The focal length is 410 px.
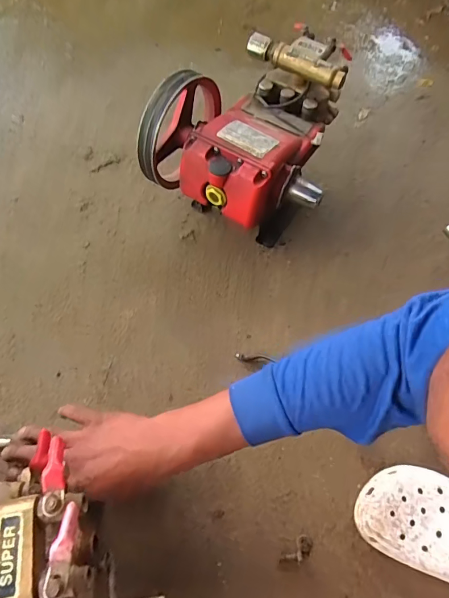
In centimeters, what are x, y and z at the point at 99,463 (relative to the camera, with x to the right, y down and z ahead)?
(-12.4, 16.3, 40.9)

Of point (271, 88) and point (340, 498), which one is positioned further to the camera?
point (271, 88)

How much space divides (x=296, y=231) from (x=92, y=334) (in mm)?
390

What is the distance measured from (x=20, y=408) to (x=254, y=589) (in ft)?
1.270

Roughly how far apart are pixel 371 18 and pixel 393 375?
119.2cm

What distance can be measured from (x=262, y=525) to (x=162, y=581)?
13.2 cm

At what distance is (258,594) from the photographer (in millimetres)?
481

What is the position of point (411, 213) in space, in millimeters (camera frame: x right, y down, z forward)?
(352, -161, 778)

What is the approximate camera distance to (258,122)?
25.63 inches

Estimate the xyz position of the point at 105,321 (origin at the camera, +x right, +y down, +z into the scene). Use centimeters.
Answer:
(-18.7, 3.6, 65.0)

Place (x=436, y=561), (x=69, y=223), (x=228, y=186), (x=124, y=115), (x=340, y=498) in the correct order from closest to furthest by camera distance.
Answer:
(x=436, y=561) < (x=340, y=498) < (x=228, y=186) < (x=69, y=223) < (x=124, y=115)

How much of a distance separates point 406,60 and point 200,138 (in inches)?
29.72

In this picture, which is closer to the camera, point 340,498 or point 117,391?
point 340,498

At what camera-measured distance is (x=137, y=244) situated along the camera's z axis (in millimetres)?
727

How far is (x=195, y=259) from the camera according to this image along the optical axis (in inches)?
27.90

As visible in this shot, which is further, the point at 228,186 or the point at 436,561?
the point at 228,186

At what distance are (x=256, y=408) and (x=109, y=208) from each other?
0.532m

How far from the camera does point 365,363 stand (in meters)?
0.357

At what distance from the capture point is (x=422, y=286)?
700mm

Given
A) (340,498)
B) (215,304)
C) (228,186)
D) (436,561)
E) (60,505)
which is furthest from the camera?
(215,304)

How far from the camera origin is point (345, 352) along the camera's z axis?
36.6 centimetres

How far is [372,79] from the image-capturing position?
0.990 meters

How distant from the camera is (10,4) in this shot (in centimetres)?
116.3
